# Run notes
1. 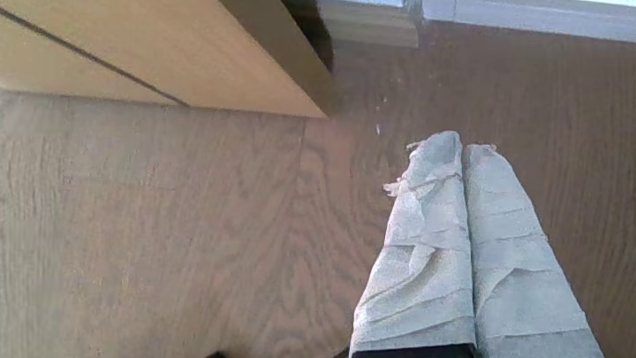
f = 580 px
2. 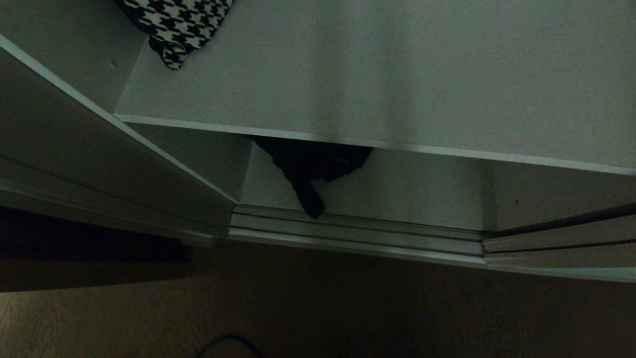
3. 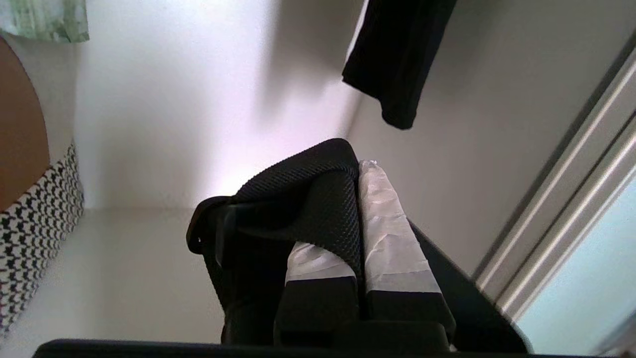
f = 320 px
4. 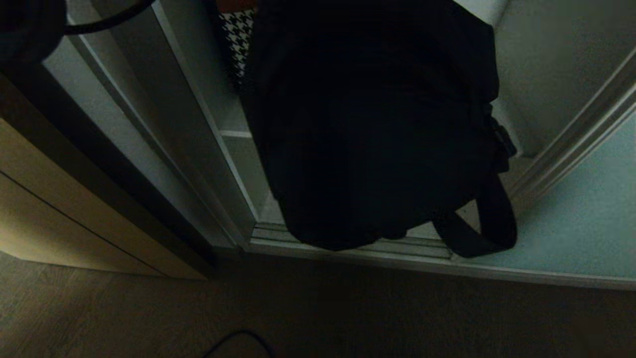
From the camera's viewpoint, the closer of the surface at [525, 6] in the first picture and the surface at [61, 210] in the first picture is the surface at [525, 6] in the first picture.
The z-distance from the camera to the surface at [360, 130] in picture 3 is 763mm.
